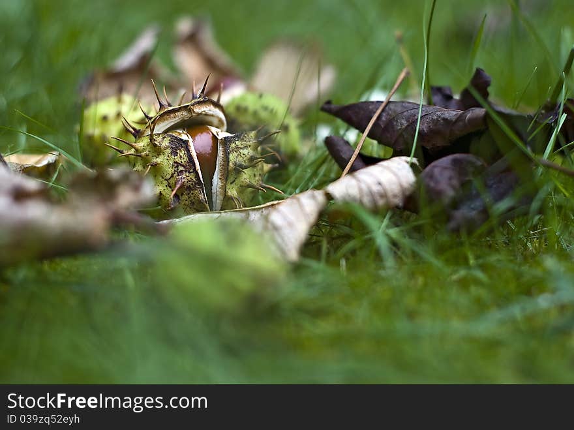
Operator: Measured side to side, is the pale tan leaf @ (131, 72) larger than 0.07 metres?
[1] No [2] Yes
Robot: [1]
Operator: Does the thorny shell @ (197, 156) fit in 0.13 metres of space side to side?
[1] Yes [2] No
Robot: [1]
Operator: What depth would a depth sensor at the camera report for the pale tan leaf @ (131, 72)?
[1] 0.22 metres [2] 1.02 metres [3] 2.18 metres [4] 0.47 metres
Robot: [4]
